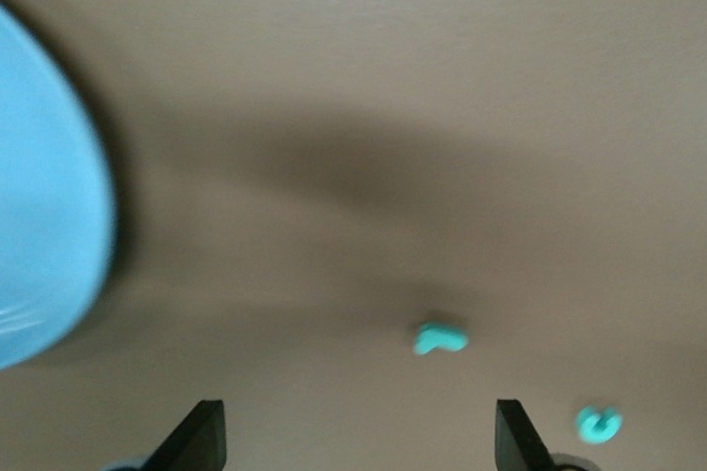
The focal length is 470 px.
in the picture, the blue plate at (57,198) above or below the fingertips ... Above.
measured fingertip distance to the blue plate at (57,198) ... 17.2 cm.
